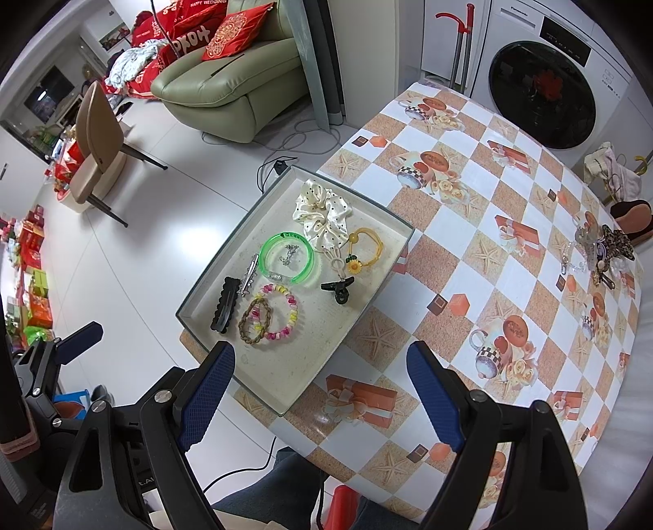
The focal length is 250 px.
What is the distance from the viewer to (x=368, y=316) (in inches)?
12.53

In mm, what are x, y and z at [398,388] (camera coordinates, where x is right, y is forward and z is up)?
(100, 287, -140)

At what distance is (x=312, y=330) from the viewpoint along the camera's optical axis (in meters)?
0.320

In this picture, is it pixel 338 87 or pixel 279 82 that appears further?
pixel 338 87

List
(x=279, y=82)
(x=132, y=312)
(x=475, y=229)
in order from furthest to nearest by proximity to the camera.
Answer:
1. (x=132, y=312)
2. (x=279, y=82)
3. (x=475, y=229)

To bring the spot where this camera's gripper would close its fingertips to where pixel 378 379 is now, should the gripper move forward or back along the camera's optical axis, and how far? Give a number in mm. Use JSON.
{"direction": "forward", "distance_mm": 166}

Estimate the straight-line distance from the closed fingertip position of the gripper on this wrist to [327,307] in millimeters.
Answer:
196

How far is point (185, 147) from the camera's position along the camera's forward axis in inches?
51.34

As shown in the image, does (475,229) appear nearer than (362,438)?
No

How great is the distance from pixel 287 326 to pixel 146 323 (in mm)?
1099

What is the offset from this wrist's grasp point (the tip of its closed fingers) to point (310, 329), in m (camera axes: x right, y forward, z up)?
(-0.014, 0.191, -0.029)

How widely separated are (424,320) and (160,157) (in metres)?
1.856

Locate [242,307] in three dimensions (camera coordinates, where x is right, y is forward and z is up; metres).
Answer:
(-0.109, 0.341, -0.041)

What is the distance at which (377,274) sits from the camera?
32.8cm

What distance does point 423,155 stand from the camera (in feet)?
1.211

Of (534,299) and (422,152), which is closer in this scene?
(534,299)

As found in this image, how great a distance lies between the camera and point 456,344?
288 mm

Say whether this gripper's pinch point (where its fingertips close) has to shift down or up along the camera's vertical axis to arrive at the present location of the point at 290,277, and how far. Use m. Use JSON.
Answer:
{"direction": "up", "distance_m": 0.039}

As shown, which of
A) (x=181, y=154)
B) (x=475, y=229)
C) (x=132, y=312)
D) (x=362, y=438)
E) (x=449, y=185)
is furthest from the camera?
(x=181, y=154)

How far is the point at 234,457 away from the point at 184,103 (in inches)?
64.13

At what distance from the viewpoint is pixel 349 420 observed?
28.6 centimetres

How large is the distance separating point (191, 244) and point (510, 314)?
1.215 metres

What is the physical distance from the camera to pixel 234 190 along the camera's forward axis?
1.116m

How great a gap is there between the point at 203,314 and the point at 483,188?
495mm

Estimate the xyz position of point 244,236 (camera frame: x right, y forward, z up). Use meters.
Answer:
(-0.115, 0.369, 0.064)

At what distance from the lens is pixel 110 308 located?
3.610 ft

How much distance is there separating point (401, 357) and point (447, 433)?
241mm
